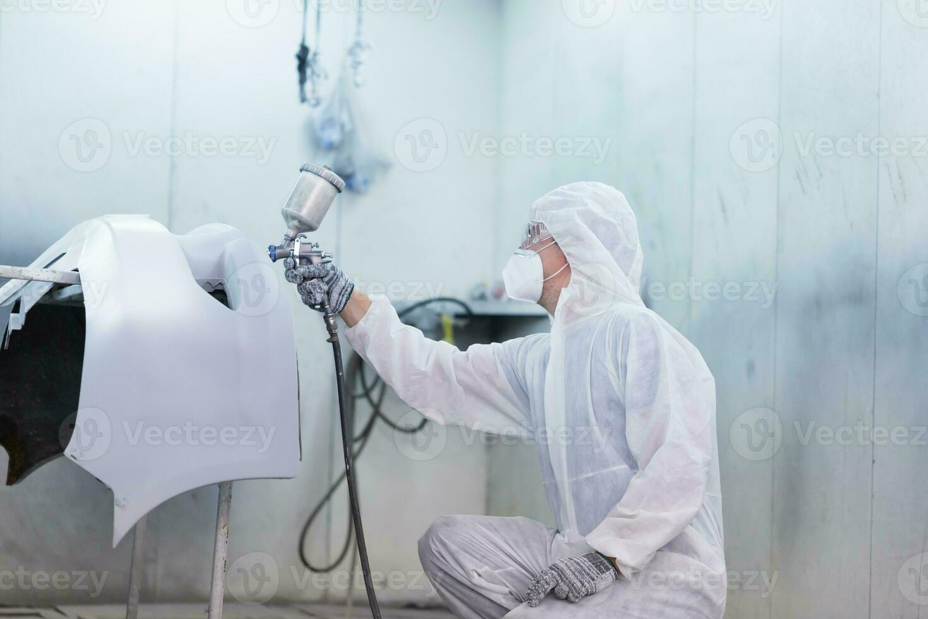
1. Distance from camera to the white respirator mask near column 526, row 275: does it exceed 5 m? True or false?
False.
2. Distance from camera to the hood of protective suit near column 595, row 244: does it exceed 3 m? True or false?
False.
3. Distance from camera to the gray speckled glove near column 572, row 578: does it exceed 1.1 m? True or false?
True.
